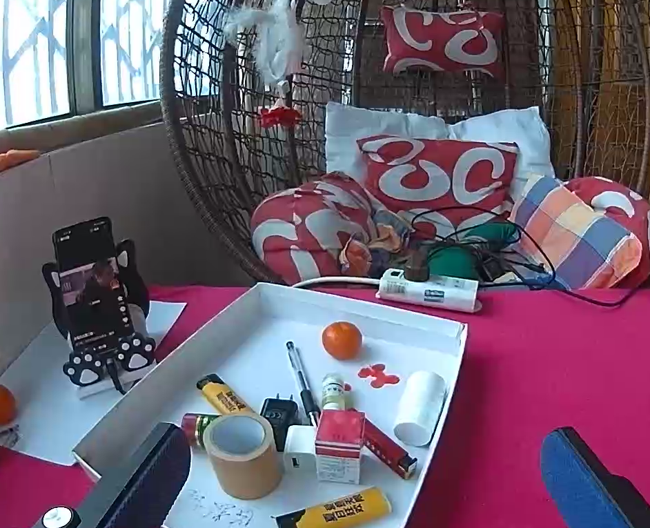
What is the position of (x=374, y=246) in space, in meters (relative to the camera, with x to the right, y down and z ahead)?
(0.084, -0.031, 0.722)

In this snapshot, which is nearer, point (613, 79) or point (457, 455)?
point (457, 455)

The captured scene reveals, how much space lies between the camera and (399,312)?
0.45 meters

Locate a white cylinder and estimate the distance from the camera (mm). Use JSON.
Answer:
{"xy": [420, 407], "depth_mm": 318}

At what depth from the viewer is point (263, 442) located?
274 millimetres

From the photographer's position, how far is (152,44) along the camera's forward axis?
3.675 ft

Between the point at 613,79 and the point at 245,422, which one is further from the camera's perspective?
the point at 613,79

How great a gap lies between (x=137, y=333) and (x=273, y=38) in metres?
0.54

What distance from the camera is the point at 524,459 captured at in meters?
0.29

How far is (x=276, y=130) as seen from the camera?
3.091 feet

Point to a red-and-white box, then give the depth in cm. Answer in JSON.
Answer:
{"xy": [339, 445], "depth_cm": 27.2}

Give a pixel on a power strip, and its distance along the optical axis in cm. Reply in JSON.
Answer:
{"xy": [426, 288], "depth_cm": 51.9}

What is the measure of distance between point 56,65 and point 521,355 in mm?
976

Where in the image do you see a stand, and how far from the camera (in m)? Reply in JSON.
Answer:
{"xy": [80, 368], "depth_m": 0.379}

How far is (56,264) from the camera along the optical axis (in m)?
0.41

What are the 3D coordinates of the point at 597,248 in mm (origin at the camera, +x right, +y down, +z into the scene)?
(423, -36, 567)

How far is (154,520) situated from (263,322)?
0.43 m

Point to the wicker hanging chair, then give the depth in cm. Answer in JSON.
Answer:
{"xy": [439, 71], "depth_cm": 101.7}

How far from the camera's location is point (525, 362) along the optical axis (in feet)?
1.35

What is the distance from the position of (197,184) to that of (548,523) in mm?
590

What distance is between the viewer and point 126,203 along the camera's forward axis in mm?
732

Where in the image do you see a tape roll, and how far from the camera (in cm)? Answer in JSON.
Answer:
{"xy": [243, 455], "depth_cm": 26.4}

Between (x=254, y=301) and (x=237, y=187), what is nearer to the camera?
(x=254, y=301)
